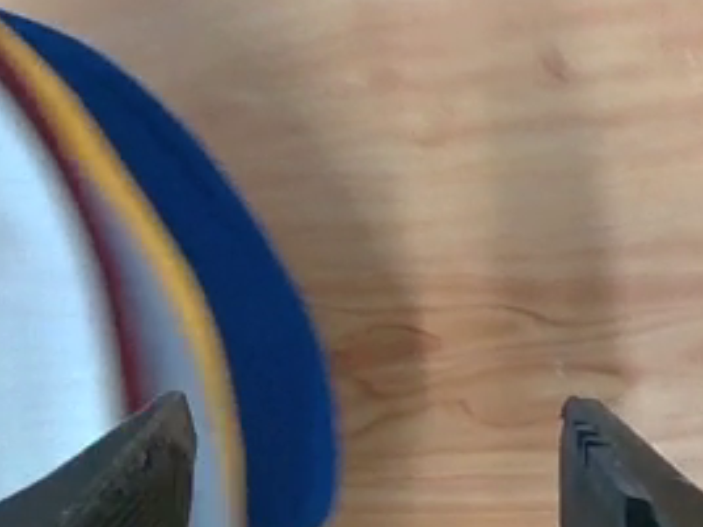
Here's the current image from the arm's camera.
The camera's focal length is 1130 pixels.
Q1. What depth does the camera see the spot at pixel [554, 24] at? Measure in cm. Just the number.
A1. 28.1

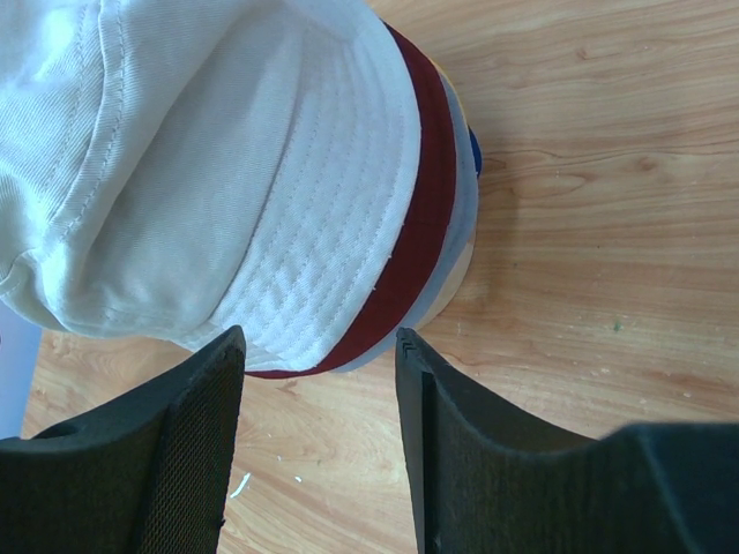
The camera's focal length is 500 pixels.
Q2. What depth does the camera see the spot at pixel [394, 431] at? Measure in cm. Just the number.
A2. 33.8

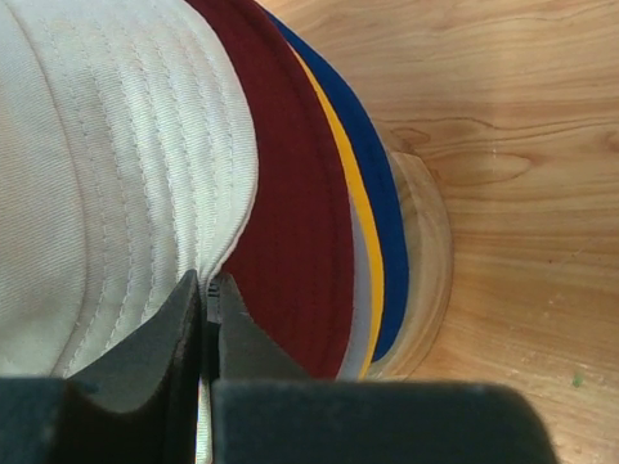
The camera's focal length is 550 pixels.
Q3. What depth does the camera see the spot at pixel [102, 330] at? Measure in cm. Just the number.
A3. 13.9

